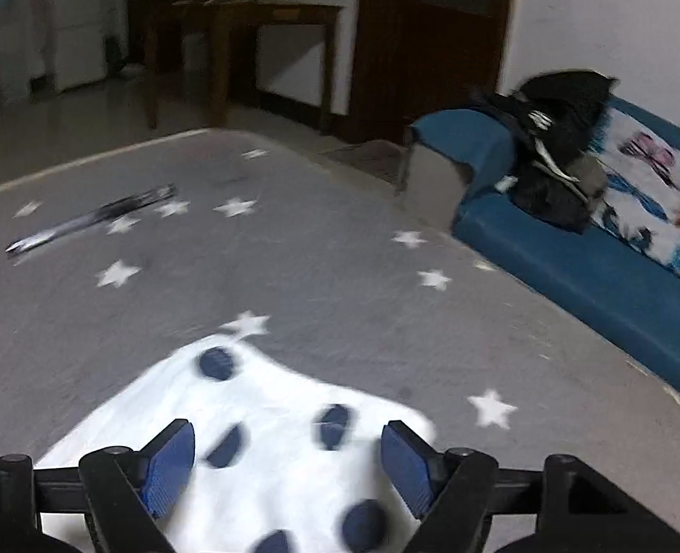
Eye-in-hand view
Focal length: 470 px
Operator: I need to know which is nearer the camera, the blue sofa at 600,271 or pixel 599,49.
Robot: the blue sofa at 600,271
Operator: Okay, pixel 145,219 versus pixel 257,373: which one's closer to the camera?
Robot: pixel 257,373
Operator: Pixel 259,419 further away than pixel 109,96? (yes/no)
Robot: no
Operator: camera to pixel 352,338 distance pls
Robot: 22.3 cm
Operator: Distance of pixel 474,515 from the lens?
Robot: 6.8 cm
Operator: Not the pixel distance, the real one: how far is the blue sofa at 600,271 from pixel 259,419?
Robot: 107.7 cm
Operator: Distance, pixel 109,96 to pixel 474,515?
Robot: 396.6 cm
